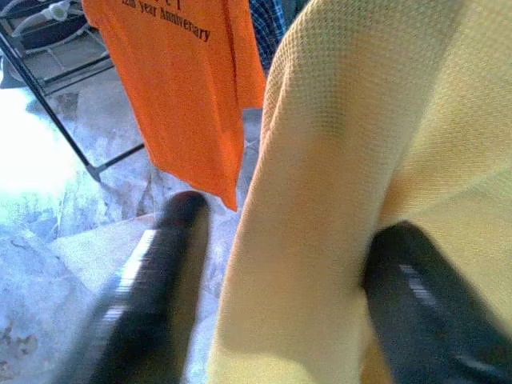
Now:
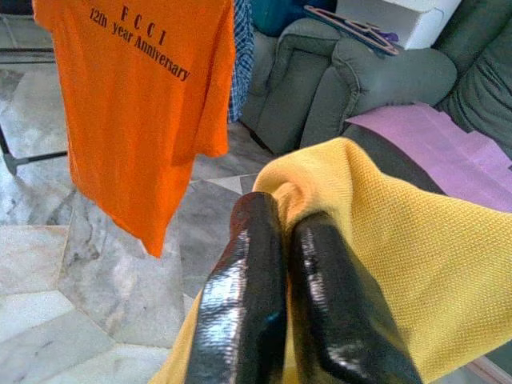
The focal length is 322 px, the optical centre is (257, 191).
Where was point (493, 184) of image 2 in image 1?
out of view
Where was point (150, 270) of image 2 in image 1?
[235, 233]
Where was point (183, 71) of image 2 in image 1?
[203, 31]
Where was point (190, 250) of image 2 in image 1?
hidden
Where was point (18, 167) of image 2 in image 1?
[100, 174]
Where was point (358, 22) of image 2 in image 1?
out of view
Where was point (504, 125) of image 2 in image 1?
out of view
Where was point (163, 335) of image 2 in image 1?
hidden
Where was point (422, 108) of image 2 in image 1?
out of view
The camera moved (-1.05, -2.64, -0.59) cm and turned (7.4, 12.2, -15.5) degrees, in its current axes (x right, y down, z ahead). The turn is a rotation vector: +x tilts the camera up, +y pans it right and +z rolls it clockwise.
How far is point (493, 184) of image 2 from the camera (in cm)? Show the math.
Same point in image 1: out of view, so can't triangulate
Estimated depth ≈ 87.2 cm
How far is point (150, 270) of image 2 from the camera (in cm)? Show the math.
Same point in image 1: (235, 233)
Lens distortion: small
Corrected for the turn = (235, 233) rotated by (-7.4, -12.2, 15.5) degrees = (146, 261)
Parallax in y = 261 - 270 = -9 px, too small to triangulate
Estimated depth ≈ 90.5 cm
